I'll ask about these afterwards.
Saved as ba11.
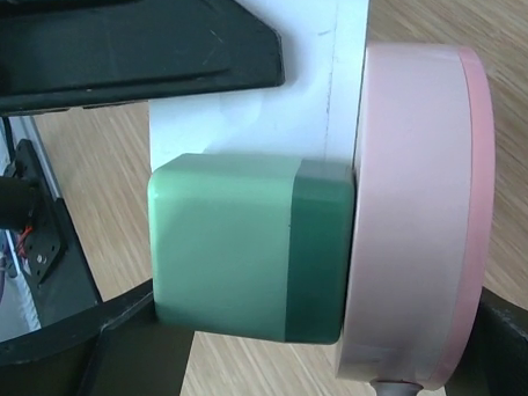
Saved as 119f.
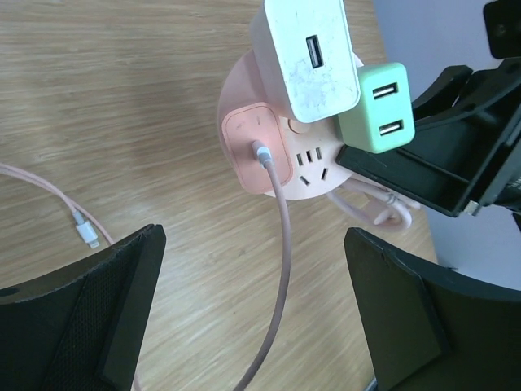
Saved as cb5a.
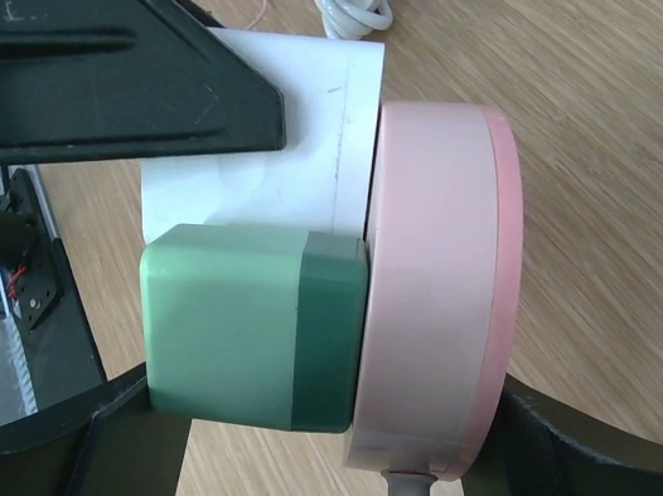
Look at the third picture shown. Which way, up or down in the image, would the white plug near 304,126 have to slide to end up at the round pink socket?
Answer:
Down.
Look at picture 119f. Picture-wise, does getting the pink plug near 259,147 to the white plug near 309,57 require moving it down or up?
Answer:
Up.
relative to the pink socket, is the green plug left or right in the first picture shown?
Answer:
Left.
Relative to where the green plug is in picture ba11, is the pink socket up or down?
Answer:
Up.
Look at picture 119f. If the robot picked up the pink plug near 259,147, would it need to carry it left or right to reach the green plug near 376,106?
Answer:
Right.
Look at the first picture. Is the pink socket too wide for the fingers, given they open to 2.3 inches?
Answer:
No.
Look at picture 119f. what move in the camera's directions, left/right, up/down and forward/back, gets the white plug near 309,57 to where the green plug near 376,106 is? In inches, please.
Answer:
Right by 1.4 inches, then down by 0.5 inches, then forward by 0.9 inches.
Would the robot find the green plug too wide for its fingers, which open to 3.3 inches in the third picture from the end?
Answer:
No.
